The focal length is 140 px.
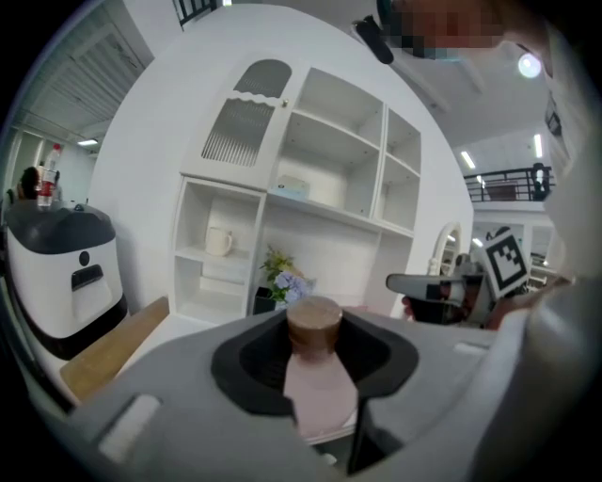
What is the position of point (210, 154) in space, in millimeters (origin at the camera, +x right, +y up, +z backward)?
(-291, 266, -354)

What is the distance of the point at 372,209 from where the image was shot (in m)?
0.523

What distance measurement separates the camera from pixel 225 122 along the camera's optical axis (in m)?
0.348

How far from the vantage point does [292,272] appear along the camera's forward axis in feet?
2.075

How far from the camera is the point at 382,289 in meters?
0.725

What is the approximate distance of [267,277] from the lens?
66.8 cm

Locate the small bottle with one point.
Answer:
(315, 381)

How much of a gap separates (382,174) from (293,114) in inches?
16.24

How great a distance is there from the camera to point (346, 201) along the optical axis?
0.713 metres

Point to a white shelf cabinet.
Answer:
(311, 188)

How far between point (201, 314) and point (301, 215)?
615mm

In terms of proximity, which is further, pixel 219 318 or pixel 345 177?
pixel 345 177

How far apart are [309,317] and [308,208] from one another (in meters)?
0.510

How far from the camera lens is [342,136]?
47.7 cm

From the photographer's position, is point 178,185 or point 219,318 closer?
point 178,185

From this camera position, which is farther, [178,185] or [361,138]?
[361,138]

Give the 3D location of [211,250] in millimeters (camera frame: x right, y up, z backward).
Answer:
(-325, -36, -444)

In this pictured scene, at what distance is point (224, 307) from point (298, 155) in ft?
2.578

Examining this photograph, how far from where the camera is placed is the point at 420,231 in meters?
0.924
